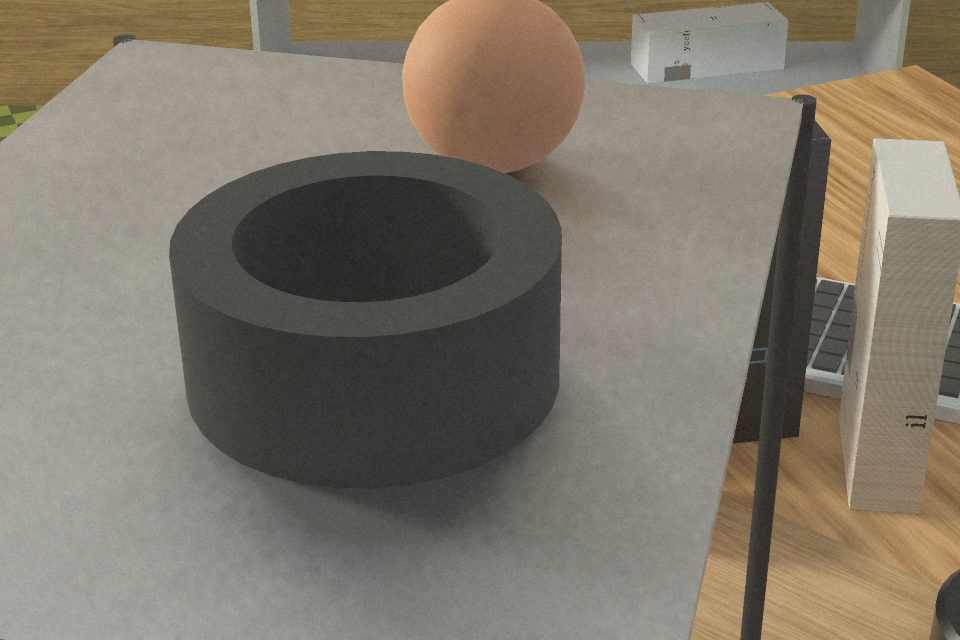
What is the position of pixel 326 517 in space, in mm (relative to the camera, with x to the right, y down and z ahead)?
(-40, 52, 429)

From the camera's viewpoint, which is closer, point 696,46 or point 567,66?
point 567,66

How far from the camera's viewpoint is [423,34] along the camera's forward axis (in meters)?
0.577

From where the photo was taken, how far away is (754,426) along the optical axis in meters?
0.992

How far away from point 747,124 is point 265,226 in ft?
0.769

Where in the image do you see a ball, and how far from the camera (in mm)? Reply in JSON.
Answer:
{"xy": [494, 82], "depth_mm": 561}

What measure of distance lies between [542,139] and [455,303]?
0.162m

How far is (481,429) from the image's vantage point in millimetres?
442

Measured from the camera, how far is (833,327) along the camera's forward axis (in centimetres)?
108.1

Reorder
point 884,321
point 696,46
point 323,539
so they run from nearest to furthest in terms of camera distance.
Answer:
point 323,539 → point 884,321 → point 696,46

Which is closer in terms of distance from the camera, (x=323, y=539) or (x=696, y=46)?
(x=323, y=539)

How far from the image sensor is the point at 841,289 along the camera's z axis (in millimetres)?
1124

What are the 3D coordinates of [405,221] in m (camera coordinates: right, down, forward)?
(-0.023, -0.030, 0.501)

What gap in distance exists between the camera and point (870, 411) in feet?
2.966

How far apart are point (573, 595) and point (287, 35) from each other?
6.793 ft

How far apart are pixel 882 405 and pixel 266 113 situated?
41.6cm

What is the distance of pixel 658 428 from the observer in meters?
0.462

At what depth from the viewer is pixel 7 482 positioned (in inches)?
17.47
